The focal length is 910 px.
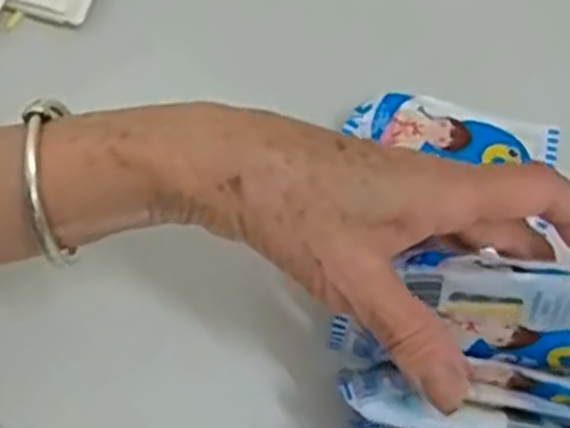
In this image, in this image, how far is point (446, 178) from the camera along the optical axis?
298 millimetres

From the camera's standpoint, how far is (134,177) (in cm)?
29.3

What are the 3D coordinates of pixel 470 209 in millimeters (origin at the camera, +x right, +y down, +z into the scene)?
(62, -1, 303)

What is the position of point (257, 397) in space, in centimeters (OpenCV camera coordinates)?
(-1.1, 7.7, 37.9)

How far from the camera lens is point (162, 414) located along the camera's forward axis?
0.38m

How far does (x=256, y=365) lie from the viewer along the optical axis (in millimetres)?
385

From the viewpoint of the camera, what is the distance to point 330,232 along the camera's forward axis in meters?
0.28

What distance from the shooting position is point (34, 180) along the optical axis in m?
0.30

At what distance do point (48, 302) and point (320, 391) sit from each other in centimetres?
12.0

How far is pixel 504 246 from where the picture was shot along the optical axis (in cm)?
34.1

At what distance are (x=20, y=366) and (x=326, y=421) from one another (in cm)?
12.8

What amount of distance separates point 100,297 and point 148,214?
0.10 m

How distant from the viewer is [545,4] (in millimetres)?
462

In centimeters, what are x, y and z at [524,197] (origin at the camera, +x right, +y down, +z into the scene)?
(8.2, -0.6, 30.7)

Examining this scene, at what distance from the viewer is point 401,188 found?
29.4 centimetres

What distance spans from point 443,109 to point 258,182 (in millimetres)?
178

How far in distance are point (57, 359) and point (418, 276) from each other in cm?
15.5
